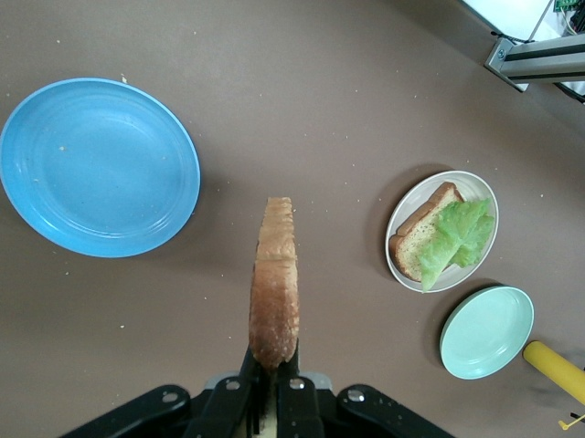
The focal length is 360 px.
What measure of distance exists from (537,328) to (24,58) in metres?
0.919

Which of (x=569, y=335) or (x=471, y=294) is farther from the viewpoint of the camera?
(x=569, y=335)

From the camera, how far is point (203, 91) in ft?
1.324

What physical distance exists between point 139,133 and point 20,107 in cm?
10.7

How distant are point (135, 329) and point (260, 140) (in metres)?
0.305

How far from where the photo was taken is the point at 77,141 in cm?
37.9

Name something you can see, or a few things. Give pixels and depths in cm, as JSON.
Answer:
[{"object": "blue plate", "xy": [99, 166], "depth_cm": 39.3}, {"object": "beige plate", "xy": [431, 187], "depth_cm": 52.0}, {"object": "slice", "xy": [272, 286], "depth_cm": 14.1}]

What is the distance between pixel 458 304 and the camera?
0.625 m

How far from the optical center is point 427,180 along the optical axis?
49.7cm

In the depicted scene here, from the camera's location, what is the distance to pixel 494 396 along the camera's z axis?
745 millimetres

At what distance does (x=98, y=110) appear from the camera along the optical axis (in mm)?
373

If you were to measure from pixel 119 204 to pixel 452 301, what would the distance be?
549 millimetres

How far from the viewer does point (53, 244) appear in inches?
16.29

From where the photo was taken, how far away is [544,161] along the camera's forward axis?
0.569 m

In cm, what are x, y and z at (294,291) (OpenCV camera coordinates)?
(0.0, 2.8, 14.4)

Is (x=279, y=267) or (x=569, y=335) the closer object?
(x=279, y=267)

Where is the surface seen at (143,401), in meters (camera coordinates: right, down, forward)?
(-0.046, 0.054, 0.106)

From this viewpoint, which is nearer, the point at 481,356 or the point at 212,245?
the point at 212,245
